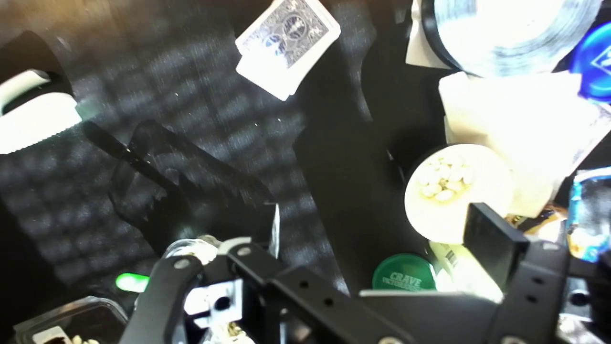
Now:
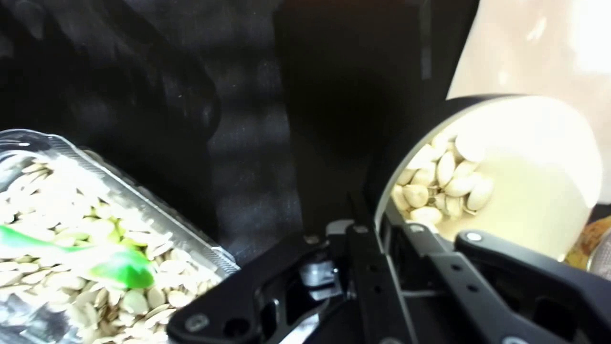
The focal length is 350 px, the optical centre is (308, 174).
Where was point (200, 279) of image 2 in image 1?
hidden
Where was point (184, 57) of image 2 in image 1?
[249, 177]
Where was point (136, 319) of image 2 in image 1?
hidden
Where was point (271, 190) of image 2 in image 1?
[312, 239]
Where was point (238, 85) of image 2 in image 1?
[281, 186]
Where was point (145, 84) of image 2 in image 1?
[231, 195]
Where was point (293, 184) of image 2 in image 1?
[324, 234]
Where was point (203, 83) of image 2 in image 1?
[262, 188]
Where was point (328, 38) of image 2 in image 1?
[326, 151]
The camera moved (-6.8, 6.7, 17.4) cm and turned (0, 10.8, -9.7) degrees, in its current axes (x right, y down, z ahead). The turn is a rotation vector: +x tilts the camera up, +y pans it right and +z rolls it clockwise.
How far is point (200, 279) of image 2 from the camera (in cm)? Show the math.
In image 1: hidden, so can't triangulate
Depth by eye ≈ 24.6 cm
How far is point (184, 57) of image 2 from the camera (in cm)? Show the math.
In image 1: (249, 177)
Lens distortion: small
With the camera's turn undone = (249, 177) rotated by (0, -10.8, 9.7) degrees = (179, 161)
Disparity in y = 161 - 57 = 104 px
Pixels from centre = 161 - 174 = -13 px
Depth = (focal length · move down - pixels from centre · move ahead) / disparity = (350 · 6.7 - (-13) · 17.4) / 104 = (2345 - (-226.2)) / 104 = 2571.2 / 104 = 24.7 cm
